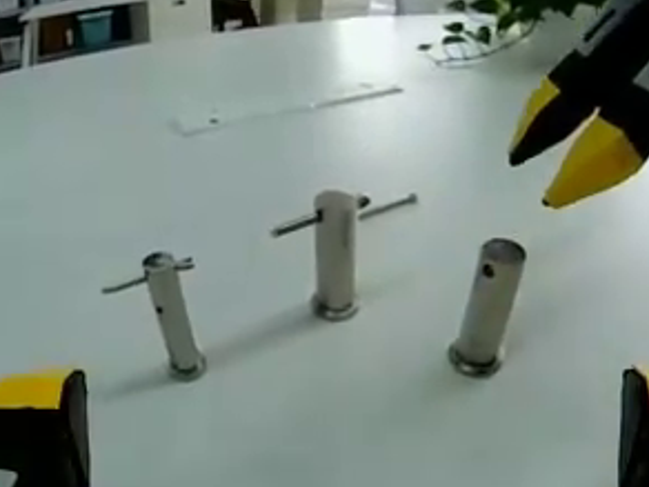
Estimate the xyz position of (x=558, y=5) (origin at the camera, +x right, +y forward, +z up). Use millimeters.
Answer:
(402, 654, 393)

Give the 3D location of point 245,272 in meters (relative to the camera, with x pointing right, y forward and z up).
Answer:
(-0.046, 0.274, -0.017)

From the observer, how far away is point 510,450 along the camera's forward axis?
0.171 m

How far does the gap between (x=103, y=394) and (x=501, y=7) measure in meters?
0.813

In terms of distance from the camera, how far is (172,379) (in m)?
0.205

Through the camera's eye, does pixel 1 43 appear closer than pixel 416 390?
No

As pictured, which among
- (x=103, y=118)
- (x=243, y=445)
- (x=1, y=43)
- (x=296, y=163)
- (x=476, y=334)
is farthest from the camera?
(x=1, y=43)

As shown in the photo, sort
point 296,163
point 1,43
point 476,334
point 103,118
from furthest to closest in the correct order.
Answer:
1. point 1,43
2. point 103,118
3. point 296,163
4. point 476,334

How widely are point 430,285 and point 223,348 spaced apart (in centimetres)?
12.0

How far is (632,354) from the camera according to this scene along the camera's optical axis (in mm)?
205

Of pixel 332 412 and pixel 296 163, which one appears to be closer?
pixel 332 412

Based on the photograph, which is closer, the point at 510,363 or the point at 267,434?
the point at 267,434

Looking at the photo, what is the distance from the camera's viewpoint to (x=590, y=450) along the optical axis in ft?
0.540

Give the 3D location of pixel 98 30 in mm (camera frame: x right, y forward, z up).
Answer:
(-2266, 3912, 2015)

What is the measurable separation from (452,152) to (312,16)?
3161 mm

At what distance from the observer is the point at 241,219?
32.4 cm

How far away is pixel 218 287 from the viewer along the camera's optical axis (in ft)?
0.862

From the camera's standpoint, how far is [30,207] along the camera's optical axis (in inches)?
13.00

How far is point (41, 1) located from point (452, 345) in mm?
5231

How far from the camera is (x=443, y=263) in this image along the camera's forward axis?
28.1 cm

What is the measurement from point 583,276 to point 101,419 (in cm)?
27.6

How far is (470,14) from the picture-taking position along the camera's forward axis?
29.84 inches

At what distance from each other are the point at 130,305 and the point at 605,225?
0.329m
